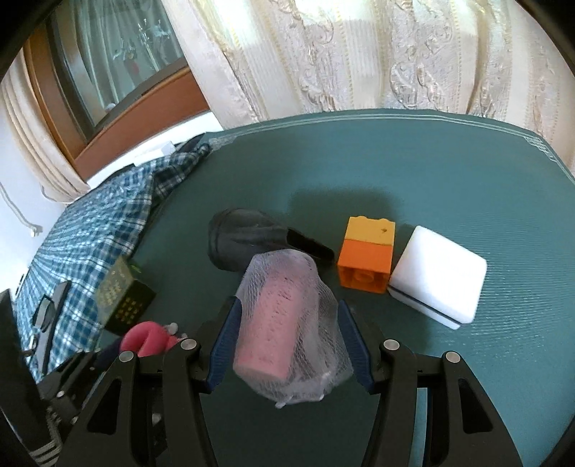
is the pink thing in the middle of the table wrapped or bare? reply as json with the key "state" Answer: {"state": "wrapped"}
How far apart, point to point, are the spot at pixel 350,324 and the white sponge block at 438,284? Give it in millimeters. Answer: 62 millimetres
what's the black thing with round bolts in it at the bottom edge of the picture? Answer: the robot's gripper
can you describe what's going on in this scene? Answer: a black gripper is reaching over a dark green table toward a pink item in see-through wrapping. a black object, an orange block and a white block sit close by. behind the table there are pale curtains, and a checked cloth is off to the left.
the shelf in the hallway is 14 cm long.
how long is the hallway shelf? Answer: 14 cm
